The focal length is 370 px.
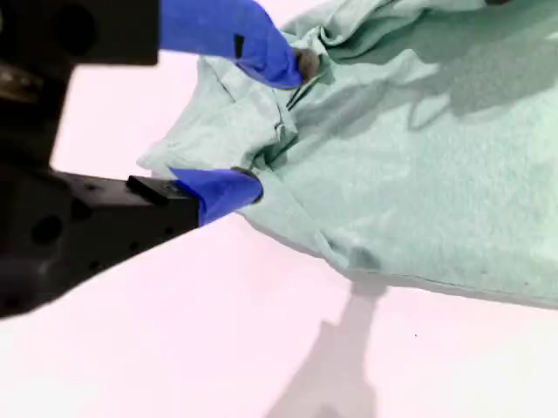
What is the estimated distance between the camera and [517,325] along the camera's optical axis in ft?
0.428

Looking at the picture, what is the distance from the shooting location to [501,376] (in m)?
0.126

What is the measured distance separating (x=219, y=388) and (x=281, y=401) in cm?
3.9

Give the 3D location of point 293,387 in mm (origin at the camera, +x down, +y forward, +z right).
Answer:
(90, 167, -2)

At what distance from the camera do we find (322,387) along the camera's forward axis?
160 millimetres

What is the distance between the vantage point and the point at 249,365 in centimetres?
18.5

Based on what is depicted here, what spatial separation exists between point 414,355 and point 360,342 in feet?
0.076

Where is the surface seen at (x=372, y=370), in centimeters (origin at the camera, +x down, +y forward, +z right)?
(7.4, 15.1, 2.9)

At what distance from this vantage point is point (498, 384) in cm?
12.6

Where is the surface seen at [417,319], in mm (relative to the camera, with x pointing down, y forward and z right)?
(52, 151, 47)

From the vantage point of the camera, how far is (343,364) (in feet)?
0.523

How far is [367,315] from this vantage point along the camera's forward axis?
0.164 metres

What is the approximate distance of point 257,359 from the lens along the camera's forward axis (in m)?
0.184

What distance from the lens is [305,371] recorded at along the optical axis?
6.60 inches

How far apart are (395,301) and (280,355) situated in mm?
63

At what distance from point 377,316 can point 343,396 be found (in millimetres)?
37
